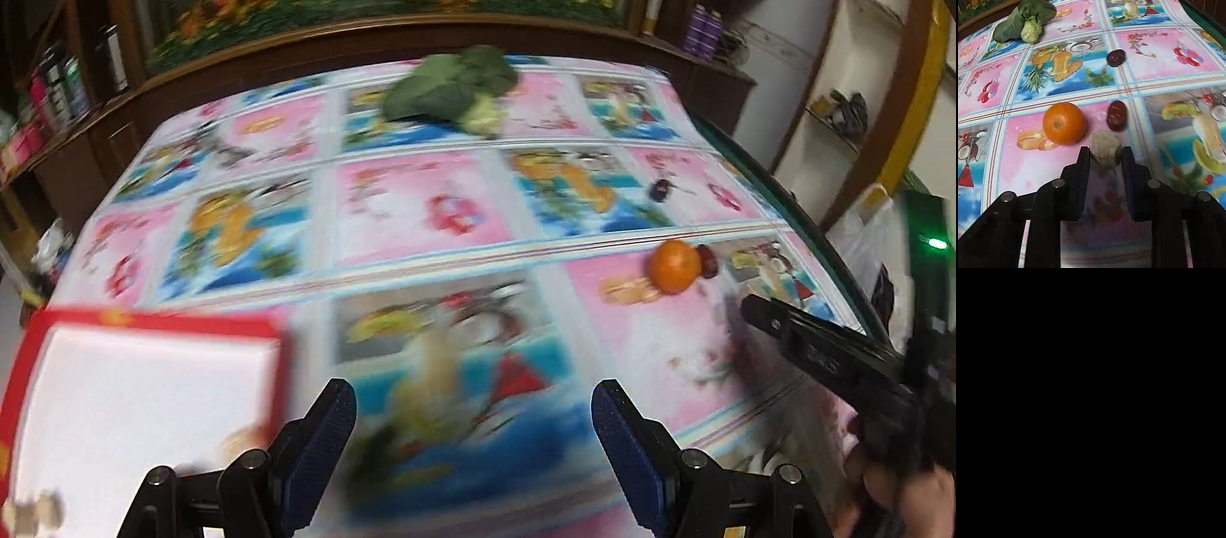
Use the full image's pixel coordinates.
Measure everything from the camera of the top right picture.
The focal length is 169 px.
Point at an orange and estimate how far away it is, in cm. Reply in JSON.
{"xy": [1064, 123], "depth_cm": 11.8}
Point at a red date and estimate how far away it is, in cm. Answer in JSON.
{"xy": [1117, 115], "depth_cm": 13.4}
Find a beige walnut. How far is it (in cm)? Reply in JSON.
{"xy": [1105, 145], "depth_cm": 11.5}
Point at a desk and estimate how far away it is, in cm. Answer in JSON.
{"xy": [1188, 44], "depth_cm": 21.5}
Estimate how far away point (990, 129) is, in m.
0.155
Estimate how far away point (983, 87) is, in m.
0.206
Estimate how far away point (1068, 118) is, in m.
0.119
